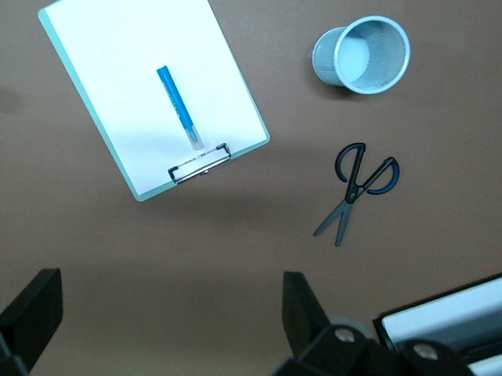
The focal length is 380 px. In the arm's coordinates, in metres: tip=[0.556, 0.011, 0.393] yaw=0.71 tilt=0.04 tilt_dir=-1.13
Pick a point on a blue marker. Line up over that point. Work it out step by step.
Blue marker: pixel (164, 75)
Spot straight below the gripper: (193, 144)
Gap right in the picture ≈ -0.039 m
Gap up in the picture ≈ 0.100 m
Picture right, in the arm's axes = (cos(yaw), sin(yaw)) = (cos(0.71), sin(0.71)) = (0.758, 0.652)
Picture up, in the arm's axes = (-sin(yaw), cos(yaw)) = (-0.652, 0.758)
Move = gap right × picture right + gap up × picture up = -0.039 × (0.758, 0.652) + 0.100 × (-0.652, 0.758) = (-0.095, 0.050) m
New position = tip + move = (0.556, 0.011) + (-0.095, 0.050) = (0.461, 0.061) m
Length of the move = √((-0.095)² + 0.050²) = 0.107 m
Lined up before moving (within 0.02 m)? 0.107 ≥ 0.02, so no
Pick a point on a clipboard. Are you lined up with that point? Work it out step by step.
Clipboard: pixel (143, 18)
Spot straight below the gripper: (193, 144)
Gap right in the picture ≈ -0.068 m
Gap up in the picture ≈ 0.179 m
Picture right, in the arm's axes = (cos(yaw), sin(yaw)) = (cos(0.71), sin(0.71)) = (0.758, 0.652)
Picture up, in the arm's axes = (-sin(yaw), cos(yaw)) = (-0.652, 0.758)
Move = gap right × picture right + gap up × picture up = -0.068 × (0.758, 0.652) + 0.179 × (-0.652, 0.758) = (-0.168, 0.091) m
New position = tip + move = (0.556, 0.011) + (-0.168, 0.091) = (0.388, 0.102) m
Length of the move = √((-0.168)² + 0.091²) = 0.191 m
Lined up (within 0.02 m)? 0.191 ≥ 0.02, so no
